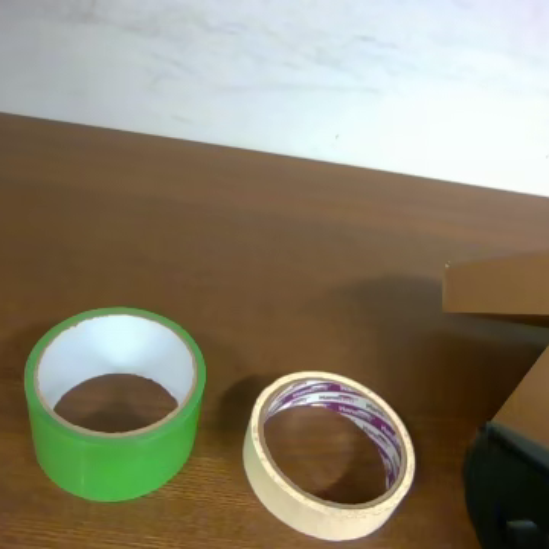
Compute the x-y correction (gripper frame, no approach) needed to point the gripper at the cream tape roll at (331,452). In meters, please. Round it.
right by 0.06 m, down by 0.15 m

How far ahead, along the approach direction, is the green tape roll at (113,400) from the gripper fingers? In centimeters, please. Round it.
~16 cm

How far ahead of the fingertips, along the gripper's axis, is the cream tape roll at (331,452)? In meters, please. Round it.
~0.14 m

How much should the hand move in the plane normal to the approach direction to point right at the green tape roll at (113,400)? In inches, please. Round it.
left by 3 in, down by 5 in

